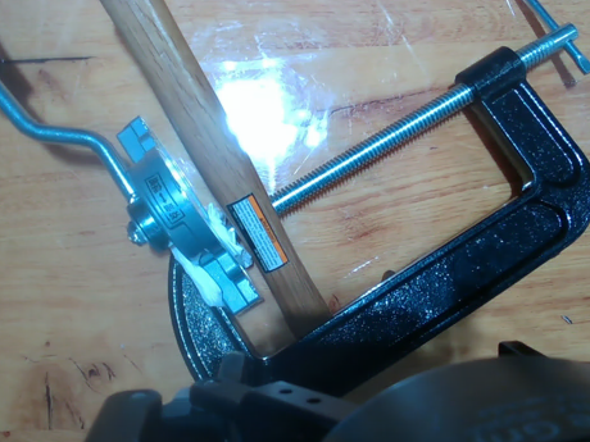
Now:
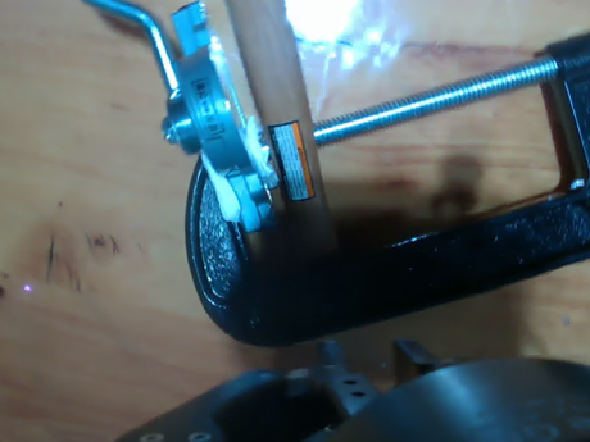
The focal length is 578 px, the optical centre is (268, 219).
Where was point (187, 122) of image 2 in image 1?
[150, 219]
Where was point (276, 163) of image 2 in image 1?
[244, 240]
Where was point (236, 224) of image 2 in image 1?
[221, 308]
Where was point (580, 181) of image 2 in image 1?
[528, 183]
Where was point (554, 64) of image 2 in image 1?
[468, 89]
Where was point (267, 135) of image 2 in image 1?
[229, 216]
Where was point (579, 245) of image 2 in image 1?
[548, 240]
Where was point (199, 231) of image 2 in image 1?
[187, 327]
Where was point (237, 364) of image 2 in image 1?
out of view
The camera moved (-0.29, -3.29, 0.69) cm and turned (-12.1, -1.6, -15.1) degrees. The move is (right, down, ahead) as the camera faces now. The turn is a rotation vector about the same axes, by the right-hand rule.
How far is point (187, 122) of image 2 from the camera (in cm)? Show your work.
Same point in image 1: (150, 219)
Lens distortion: small
Without the rotation = (150, 219) rotated by (12.1, 1.6, 15.1) degrees = (184, 67)
Shift in y = 67 − 122 = -55 px
Pixels from centre = 67 − 219 = -152 px
Depth = (focal length × move down − pixels from centre × move ahead) ÷ shift = (578 × (-3.29) − (-152) × 0.69) ÷ (-55) = (-1901.62 − (-104.88)) ÷ (-55) = -1796.74 ÷ (-55) = 32.7 cm
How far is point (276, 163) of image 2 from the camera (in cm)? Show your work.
Same point in image 1: (244, 240)
Lens distortion: small
Without the rotation = (244, 240) rotated by (12.1, 1.6, 15.1) degrees = (271, 113)
Shift in y = 113 − 163 = -50 px
Pixels from centre = 113 − 219 = -106 px
Depth = (focal length × move down − pixels from centre × move ahead) ÷ shift = (578 × (-3.29) − (-106) × 0.69) ÷ (-50) = (-1901.62 − (-73.14)) ÷ (-50) = -1828.48 ÷ (-50) = 36.6 cm
